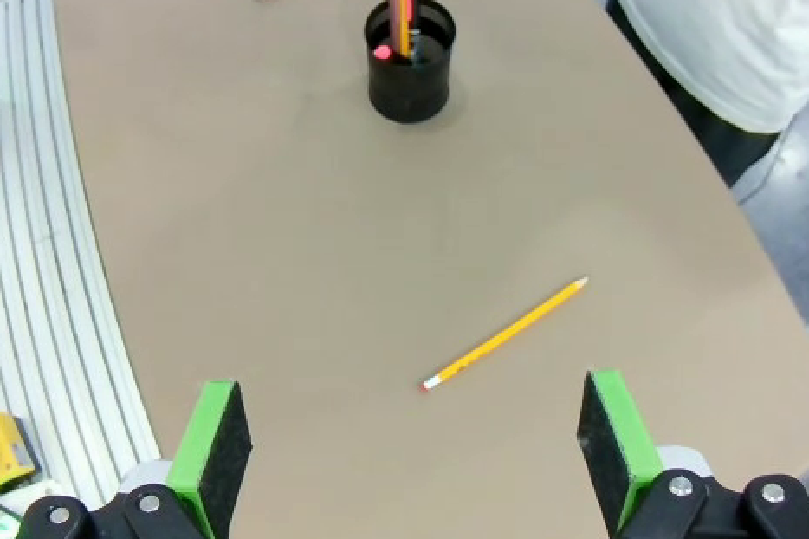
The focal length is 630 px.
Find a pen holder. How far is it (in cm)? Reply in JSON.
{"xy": [409, 92], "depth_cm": 57.4}
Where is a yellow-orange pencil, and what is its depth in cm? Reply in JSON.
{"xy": [567, 292], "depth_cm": 55.1}
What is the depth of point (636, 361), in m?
0.532
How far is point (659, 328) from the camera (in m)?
0.543
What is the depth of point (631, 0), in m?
0.802
